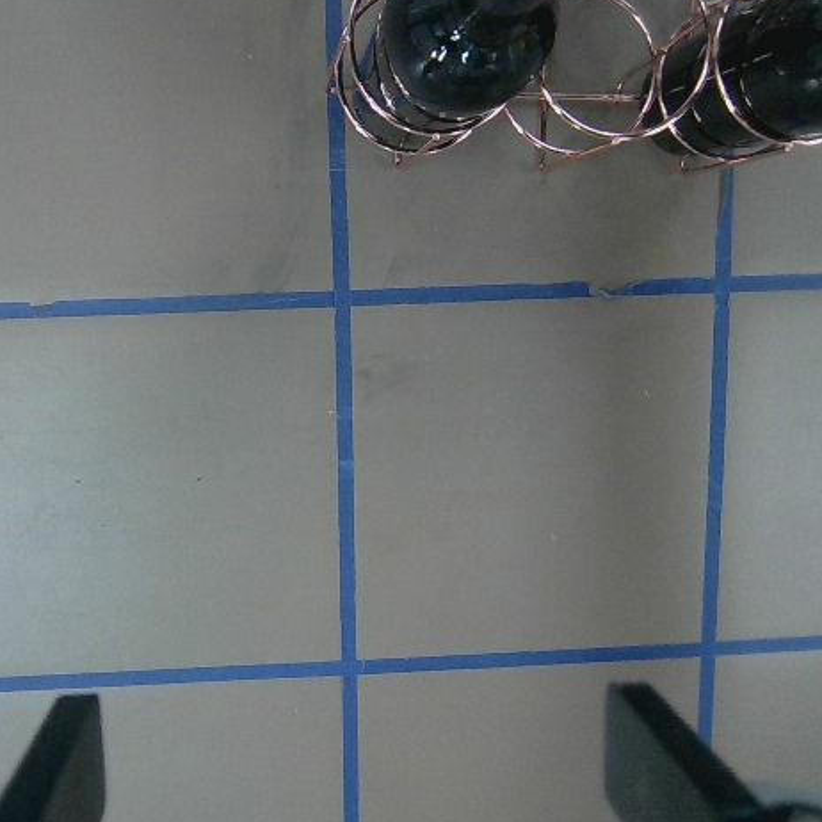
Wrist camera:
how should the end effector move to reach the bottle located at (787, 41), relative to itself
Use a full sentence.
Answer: My fingers reach the bottle located at (787, 41) once I move 204 mm right, 196 mm up and 211 mm forward.
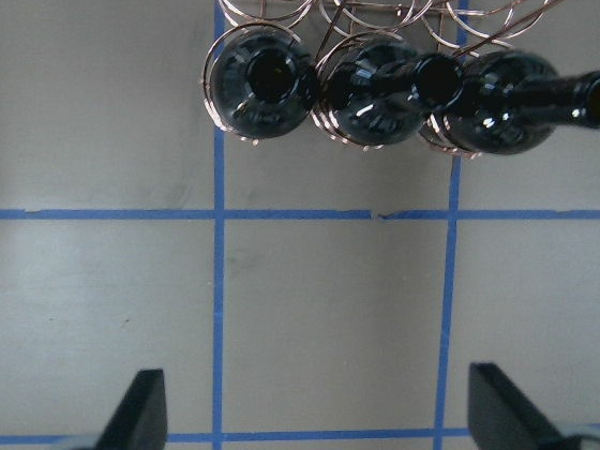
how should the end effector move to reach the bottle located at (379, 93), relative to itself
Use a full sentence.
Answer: My fingers reach the bottle located at (379, 93) once I move 50 mm right, 105 mm up and 149 mm forward.
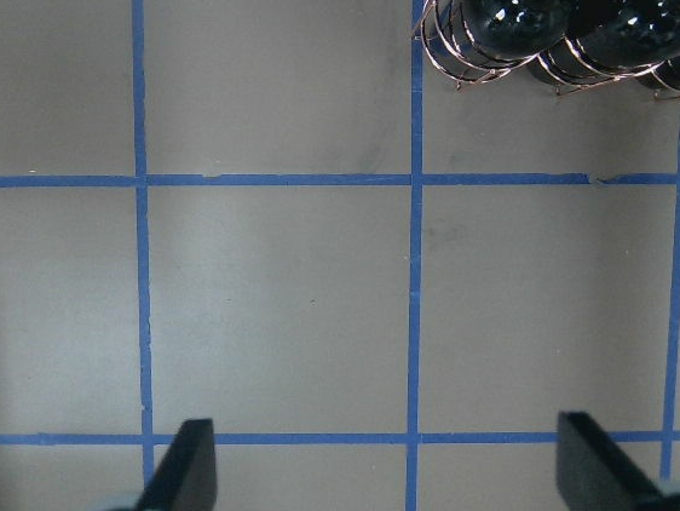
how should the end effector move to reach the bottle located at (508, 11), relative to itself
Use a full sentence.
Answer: My fingers reach the bottle located at (508, 11) once I move 83 mm right, 162 mm up and 172 mm forward.
